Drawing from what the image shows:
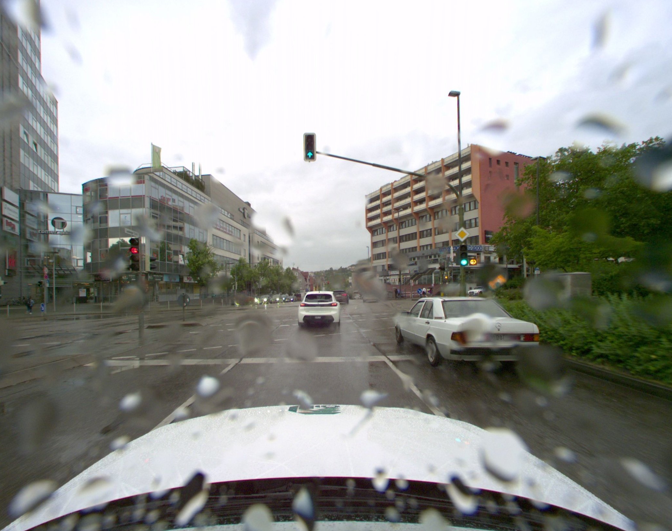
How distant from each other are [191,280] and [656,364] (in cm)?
5089

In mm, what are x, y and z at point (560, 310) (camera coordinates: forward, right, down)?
(8001, 5353, 1093)

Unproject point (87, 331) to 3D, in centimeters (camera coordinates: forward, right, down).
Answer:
(1164, -1001, 261)

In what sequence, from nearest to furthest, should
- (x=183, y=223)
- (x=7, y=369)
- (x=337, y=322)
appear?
(x=7, y=369), (x=337, y=322), (x=183, y=223)

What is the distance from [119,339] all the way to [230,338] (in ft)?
11.8

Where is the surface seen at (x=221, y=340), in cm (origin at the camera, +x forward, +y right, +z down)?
(919, -354, 227)

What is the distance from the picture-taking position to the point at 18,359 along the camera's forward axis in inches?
204

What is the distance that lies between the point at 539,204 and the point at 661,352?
91.8 ft

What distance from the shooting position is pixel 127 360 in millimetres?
6489

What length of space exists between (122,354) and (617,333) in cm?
1025

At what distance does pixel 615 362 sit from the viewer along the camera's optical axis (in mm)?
5802

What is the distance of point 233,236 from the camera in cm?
6701

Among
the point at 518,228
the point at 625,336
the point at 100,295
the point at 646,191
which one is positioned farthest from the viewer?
the point at 100,295

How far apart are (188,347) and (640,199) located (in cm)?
3434

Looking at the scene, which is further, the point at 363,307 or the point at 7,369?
the point at 363,307

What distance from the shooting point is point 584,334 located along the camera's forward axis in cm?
631

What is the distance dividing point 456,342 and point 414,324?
199 centimetres

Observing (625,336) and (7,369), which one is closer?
(7,369)

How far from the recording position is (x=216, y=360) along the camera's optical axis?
6532 mm

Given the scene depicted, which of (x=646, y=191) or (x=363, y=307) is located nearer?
(x=363, y=307)

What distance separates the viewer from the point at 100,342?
8.83m

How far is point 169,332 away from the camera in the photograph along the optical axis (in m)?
10.8

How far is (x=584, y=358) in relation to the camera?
6.28 metres
